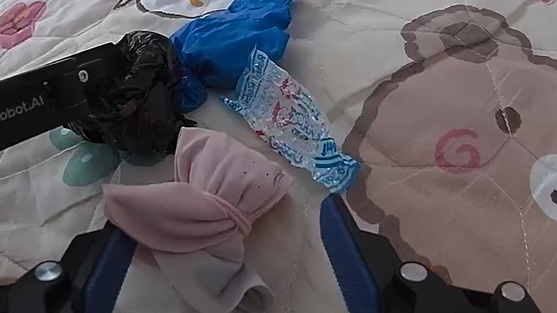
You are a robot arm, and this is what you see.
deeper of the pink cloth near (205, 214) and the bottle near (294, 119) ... the bottle
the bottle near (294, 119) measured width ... 3.0 centimeters
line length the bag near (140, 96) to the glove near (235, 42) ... 6.3 centimeters
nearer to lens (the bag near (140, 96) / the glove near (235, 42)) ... the bag
